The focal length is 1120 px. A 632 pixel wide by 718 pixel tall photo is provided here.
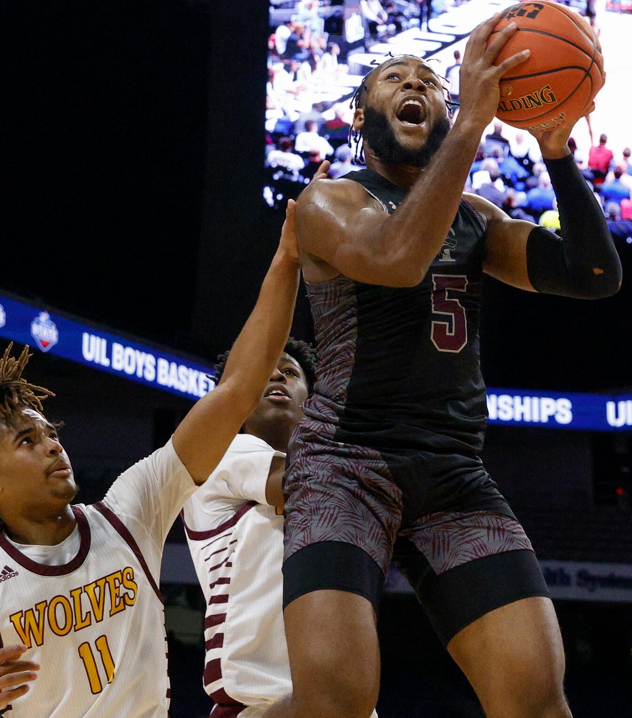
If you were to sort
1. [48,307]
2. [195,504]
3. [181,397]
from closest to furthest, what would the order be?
[195,504] < [48,307] < [181,397]

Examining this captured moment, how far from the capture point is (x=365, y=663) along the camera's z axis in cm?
269

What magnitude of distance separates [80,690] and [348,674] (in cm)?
99

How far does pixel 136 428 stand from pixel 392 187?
53.1 ft

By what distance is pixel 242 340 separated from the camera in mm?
3539

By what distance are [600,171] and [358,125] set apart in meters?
14.4

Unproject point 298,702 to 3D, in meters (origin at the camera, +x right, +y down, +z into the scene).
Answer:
(-0.04, 0.83, 2.69)

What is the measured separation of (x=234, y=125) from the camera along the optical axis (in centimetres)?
1913

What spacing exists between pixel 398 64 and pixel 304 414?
1.05m

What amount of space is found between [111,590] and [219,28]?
55.9ft

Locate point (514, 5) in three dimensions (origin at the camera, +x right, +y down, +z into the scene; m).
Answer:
(0.54, -0.97, 3.11)

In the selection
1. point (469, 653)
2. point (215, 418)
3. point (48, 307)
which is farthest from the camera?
point (48, 307)

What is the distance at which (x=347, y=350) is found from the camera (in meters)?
3.09

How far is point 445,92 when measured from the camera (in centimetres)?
336

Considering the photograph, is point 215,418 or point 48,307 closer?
point 215,418

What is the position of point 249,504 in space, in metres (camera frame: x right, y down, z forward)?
(-0.24, 0.52, 4.02)

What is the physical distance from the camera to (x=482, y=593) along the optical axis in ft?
9.28

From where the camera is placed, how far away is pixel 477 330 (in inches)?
125

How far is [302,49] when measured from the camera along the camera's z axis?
16731 millimetres

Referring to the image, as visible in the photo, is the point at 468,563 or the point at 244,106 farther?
the point at 244,106

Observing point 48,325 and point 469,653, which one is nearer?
point 469,653

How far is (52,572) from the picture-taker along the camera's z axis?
133 inches

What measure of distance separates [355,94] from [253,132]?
1617 centimetres
